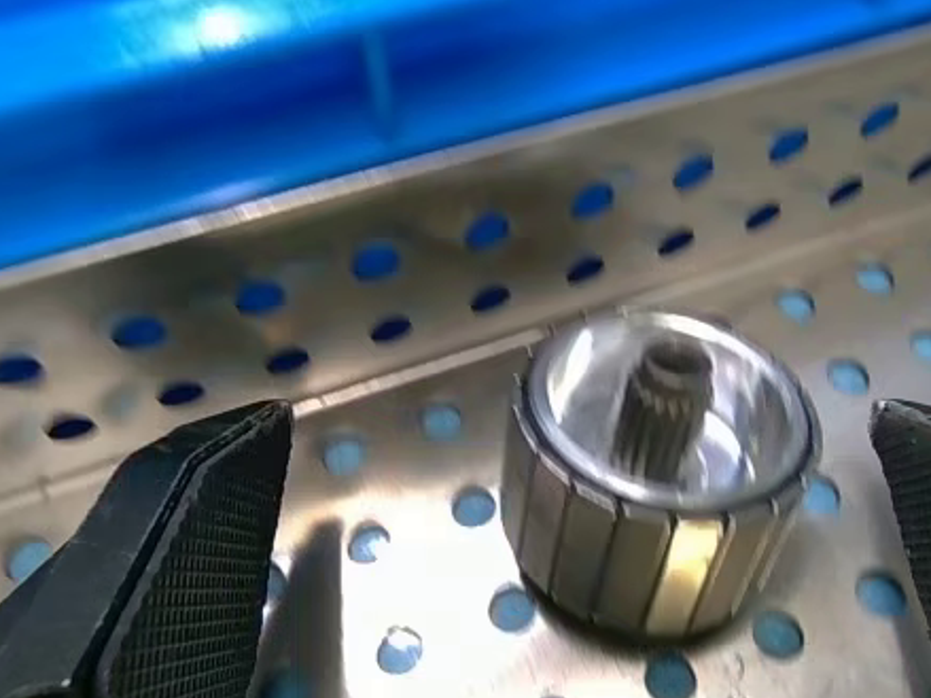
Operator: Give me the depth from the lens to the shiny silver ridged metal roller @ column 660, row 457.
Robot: 3.5 in
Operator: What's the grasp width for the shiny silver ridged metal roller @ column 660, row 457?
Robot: 1.3 in
